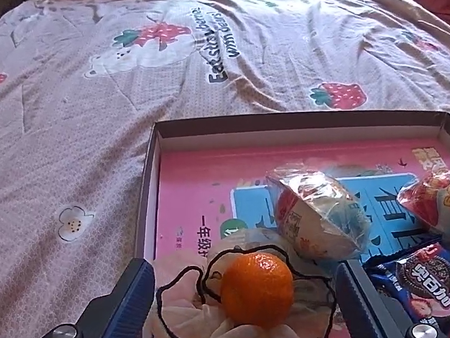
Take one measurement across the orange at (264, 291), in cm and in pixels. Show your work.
Real size ≈ 3.8 cm
Edge pixels: (218, 291), (293, 291)
Apparent size = 293 − 218 = 75 px
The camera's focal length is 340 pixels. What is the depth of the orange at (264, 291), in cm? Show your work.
Distance = focal length × real size / apparent size = 340 × 3.8 / 75 = 17.2 cm
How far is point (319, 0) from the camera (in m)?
0.62
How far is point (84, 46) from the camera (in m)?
0.45
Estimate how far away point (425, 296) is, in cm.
17.6
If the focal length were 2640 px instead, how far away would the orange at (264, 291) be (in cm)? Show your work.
Distance = focal length × real size / apparent size = 2640 × 3.8 / 75 = 133.8 cm
